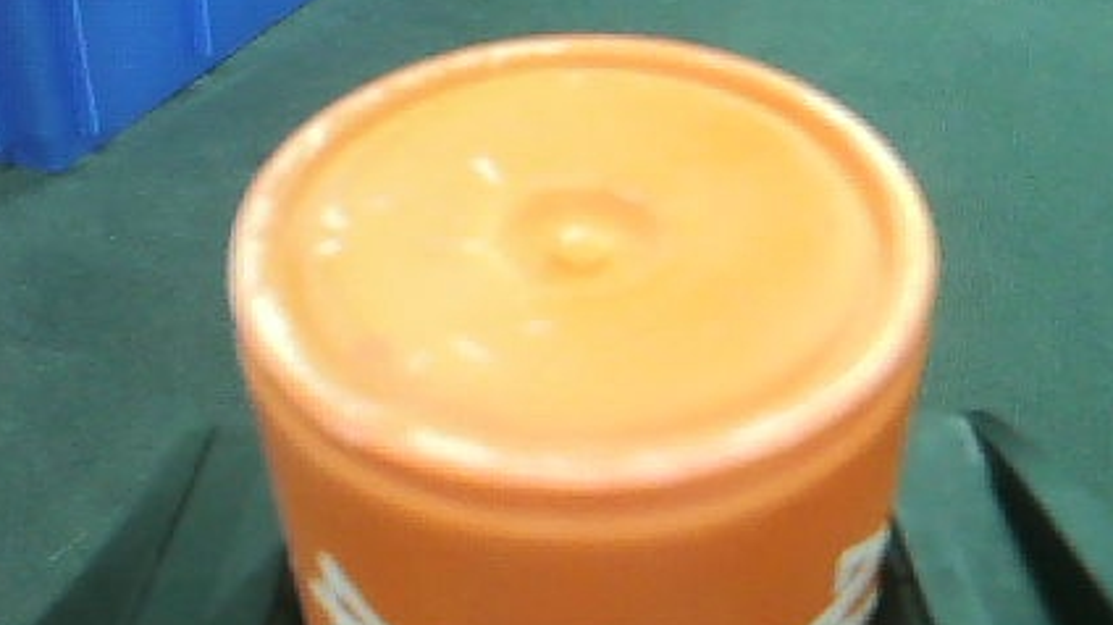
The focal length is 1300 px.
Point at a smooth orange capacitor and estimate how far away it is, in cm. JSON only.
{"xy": [586, 298], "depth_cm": 7.6}
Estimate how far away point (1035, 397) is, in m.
0.504
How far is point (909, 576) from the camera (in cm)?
8.8
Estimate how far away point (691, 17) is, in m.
0.832
